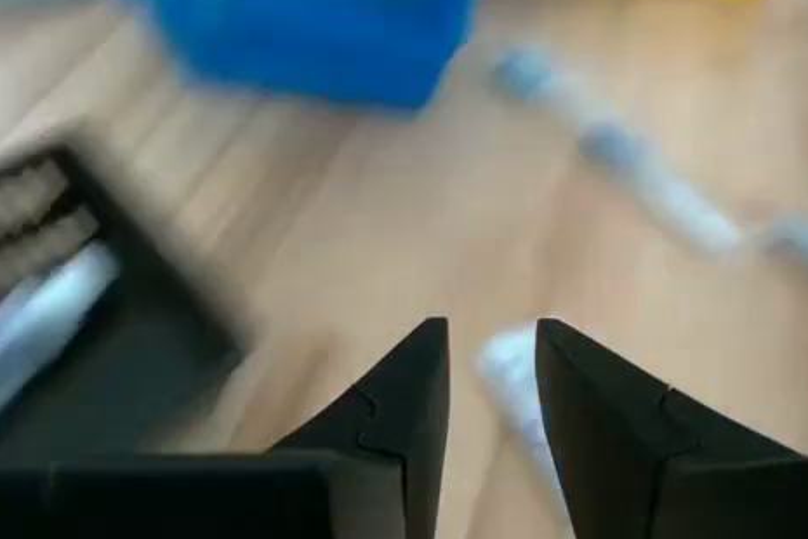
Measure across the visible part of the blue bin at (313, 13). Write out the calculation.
Physical span ≈ 13.9 cm
Edge pixels: (155, 20), (468, 20)
Span in the image = 468 − 155 = 313 px
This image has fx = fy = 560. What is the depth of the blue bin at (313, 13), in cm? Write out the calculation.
Depth = focal length × physical span / span in the image = 560 × 13.9 / 313 = 24.9 cm
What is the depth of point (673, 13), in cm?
38.5
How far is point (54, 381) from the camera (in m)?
0.203
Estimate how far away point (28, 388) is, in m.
0.200
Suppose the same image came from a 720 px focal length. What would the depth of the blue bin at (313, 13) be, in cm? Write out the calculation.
Depth = focal length × physical span / span in the image = 720 × 13.9 / 313 = 32.0 cm
